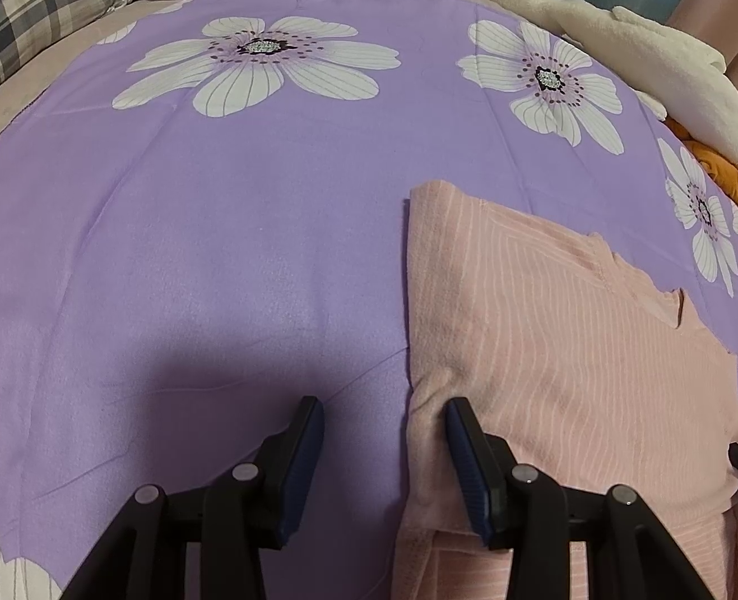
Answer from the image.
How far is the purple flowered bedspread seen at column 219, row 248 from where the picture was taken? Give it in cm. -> It's roughly 13.0cm from the lens.
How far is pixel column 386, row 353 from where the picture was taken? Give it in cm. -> It's roughly 12.4cm from the lens.
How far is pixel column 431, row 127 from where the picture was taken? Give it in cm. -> It's roughly 21.8cm from the lens.
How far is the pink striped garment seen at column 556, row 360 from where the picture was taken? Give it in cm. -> It's roughly 13.0cm from the lens.
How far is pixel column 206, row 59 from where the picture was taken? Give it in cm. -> It's roughly 20.9cm from the lens.
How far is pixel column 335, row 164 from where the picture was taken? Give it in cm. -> It's roughly 17.1cm from the lens.
